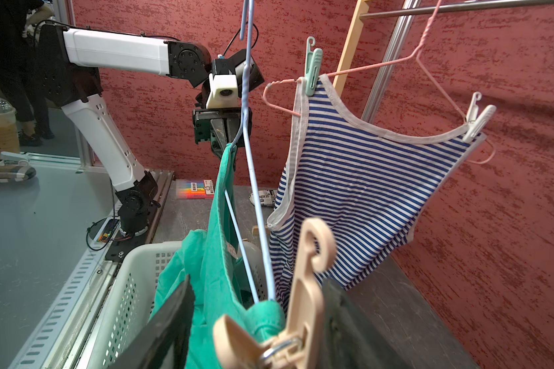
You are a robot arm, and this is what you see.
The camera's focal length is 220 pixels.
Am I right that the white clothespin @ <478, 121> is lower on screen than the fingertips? No.
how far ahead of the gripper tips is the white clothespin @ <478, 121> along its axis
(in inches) I'd say 11 inches.
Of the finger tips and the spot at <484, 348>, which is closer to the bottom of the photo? The spot at <484, 348> is nearer the bottom of the photo than the finger tips.
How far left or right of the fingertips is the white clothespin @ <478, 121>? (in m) My estimate is 0.34 meters to the right.
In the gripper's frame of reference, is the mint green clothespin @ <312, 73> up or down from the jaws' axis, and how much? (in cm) The gripper should go 6 centimeters up.
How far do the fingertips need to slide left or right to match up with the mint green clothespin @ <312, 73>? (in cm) Estimate: 8 centimeters to the right.
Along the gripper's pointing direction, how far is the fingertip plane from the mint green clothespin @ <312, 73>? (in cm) Around 27 centimeters forward.
